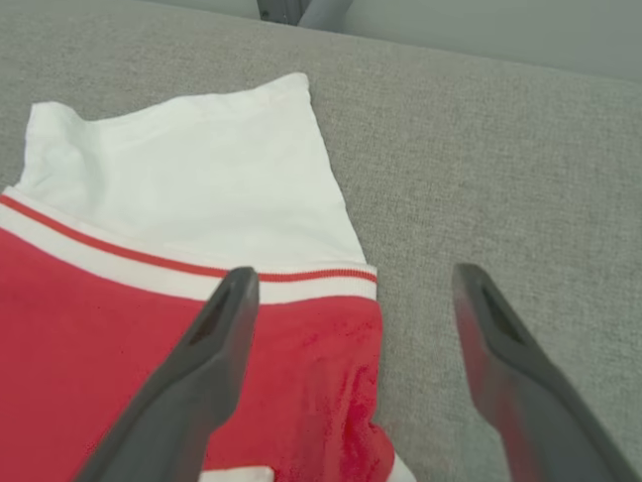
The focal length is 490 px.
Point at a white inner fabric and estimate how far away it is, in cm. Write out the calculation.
Pixel: (198, 175)
Edges: (40, 202), (330, 167)
Size in pixels = sqrt((330 - 40)^2 + (202 - 167)^2) = 292 px
Physical size: about 12.5 cm
Depth = focal length * physical size / size in pixels = 490 * 12.5 / 292 = 21.0 cm
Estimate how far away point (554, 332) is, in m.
0.178
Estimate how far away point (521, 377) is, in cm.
7.9
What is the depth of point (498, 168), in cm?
21.1
